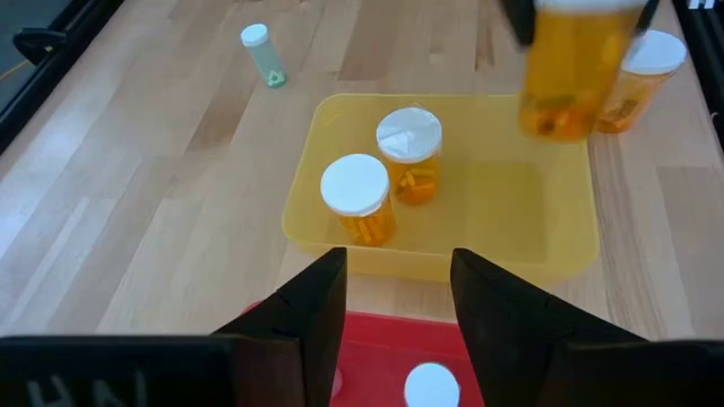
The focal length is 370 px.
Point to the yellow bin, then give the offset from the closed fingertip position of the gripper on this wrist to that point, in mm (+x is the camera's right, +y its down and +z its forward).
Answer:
(532, 256), offset (111, 16, 156)

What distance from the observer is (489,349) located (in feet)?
0.260

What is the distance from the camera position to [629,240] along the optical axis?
26.2 centimetres

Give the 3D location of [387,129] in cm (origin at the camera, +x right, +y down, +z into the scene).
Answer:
(1.6, -5.5, 25.8)

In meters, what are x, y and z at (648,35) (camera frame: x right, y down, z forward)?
(0.204, -0.124, 0.260)

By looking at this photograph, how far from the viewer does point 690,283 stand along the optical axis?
0.241m

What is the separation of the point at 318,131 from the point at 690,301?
0.906ft

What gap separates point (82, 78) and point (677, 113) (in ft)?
2.181

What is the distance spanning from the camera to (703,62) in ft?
1.090

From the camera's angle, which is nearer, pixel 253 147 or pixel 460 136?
pixel 460 136

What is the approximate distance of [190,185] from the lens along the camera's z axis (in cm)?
35.4

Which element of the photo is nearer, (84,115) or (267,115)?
(267,115)

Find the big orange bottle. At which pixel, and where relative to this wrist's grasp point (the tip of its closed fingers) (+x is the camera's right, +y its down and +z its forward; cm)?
[572, 71], offset (7.9, -7.7, 4.6)

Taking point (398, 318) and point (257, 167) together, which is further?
point (257, 167)

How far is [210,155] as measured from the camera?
0.369 metres

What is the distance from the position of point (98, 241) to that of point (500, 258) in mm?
355

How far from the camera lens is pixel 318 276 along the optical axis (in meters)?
0.085

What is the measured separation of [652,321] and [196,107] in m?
0.454

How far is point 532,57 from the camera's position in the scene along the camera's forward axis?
16.2 cm
